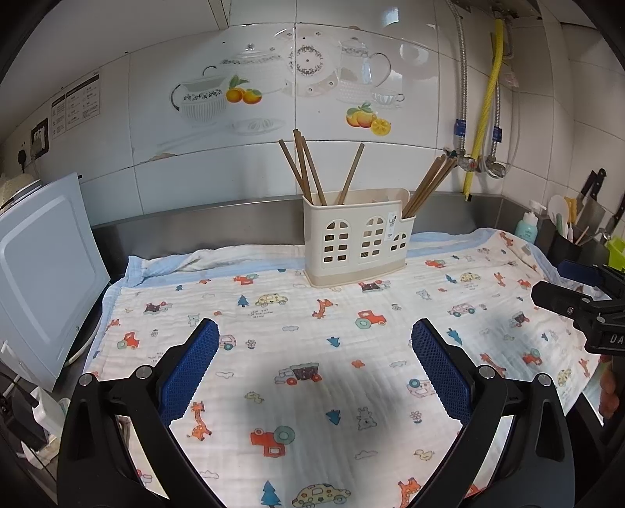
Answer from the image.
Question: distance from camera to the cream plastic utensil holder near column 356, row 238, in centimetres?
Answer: 36.5cm

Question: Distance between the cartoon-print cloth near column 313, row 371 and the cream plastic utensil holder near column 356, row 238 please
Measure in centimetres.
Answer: 20.4cm

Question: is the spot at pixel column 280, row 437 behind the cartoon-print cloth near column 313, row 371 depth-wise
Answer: no

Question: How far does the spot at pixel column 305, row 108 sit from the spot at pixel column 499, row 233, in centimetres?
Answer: 57.7cm

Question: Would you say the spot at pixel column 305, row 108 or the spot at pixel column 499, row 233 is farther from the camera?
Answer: the spot at pixel column 499, row 233

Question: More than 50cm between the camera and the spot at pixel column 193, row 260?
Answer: no

